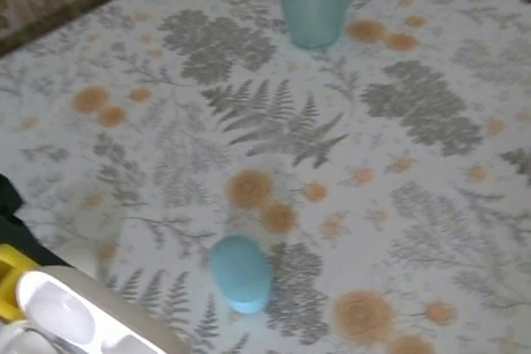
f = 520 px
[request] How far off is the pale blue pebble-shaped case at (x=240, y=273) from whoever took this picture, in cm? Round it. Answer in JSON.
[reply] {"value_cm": 37}
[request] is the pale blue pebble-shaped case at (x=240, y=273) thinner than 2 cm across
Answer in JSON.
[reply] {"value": false}
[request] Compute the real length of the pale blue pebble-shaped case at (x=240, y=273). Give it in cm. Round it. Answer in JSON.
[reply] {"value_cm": 6}
